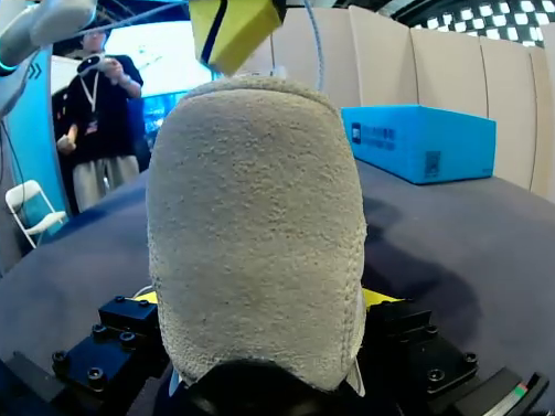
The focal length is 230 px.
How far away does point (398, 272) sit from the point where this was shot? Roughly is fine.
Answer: Point (398, 272) sits about 17 cm away.
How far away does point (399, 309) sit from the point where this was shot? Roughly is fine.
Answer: Point (399, 309) sits about 7 cm away.
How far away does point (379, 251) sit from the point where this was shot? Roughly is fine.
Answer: Point (379, 251) sits about 20 cm away.
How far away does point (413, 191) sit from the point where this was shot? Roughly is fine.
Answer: Point (413, 191) sits about 33 cm away.
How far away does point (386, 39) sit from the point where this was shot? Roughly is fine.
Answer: Point (386, 39) sits about 149 cm away.
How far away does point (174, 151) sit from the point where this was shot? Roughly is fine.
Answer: Point (174, 151) sits about 6 cm away.
